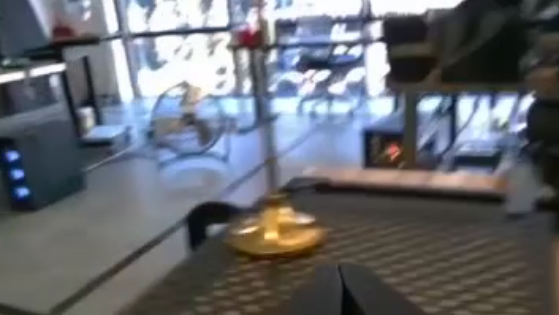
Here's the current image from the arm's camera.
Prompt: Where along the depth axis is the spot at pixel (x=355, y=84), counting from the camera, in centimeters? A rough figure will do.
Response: 435 cm

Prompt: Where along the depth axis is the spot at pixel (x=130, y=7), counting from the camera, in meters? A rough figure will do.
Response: 4.87 m

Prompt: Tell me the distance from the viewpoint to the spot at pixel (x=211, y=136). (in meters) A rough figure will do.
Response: 4.26 m

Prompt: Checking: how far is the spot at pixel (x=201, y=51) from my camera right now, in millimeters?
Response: 4746 mm

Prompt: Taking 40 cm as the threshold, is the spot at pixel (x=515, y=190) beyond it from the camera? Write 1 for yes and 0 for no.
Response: 1

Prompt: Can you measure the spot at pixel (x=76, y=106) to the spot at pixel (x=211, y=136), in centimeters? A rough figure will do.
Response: 126 cm

